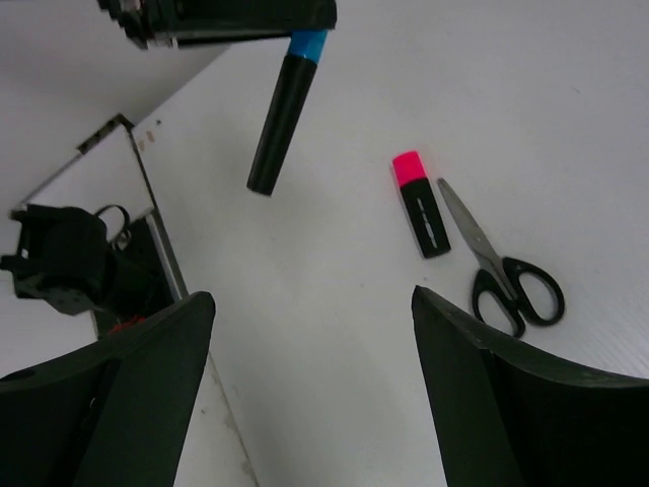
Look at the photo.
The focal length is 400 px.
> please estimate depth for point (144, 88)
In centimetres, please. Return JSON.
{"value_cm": 61.6}
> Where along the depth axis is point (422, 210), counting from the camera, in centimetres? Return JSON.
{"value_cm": 35.0}
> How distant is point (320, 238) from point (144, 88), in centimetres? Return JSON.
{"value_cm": 42.4}
